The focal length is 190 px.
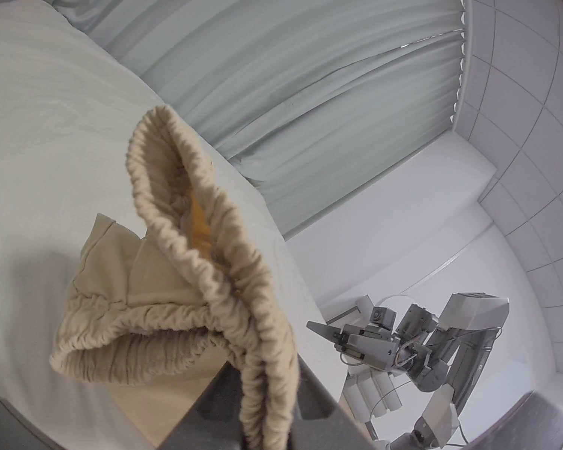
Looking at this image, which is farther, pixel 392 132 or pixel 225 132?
pixel 392 132

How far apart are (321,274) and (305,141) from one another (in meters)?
1.382

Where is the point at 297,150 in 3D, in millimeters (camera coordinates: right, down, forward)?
(124, -561, 1439)

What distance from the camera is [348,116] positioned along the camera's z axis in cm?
135.5

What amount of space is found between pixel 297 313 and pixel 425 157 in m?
2.419

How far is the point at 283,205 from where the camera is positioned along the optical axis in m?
1.853

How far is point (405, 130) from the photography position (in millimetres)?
1691

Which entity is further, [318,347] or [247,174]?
[247,174]

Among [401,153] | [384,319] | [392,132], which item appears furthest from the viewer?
[401,153]

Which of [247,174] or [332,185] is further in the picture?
[332,185]

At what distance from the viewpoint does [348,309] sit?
2.222 m

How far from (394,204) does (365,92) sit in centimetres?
123.2

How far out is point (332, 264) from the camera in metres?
2.098

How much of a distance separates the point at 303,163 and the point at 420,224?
56.64 inches

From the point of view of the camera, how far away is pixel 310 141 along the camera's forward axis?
1.414m

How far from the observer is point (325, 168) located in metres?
1.689

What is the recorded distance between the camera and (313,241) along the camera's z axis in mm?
2201

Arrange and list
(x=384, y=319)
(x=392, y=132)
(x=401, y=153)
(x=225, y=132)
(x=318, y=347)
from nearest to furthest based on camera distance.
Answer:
1. (x=384, y=319)
2. (x=318, y=347)
3. (x=225, y=132)
4. (x=392, y=132)
5. (x=401, y=153)

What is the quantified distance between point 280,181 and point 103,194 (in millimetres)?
1451

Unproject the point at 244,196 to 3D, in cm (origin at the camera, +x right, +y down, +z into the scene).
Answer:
(-20.5, -16.6, 108.4)

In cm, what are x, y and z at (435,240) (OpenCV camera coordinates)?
(192.0, 14.6, 208.3)

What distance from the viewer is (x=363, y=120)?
1.430 m

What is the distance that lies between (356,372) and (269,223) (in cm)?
220.4
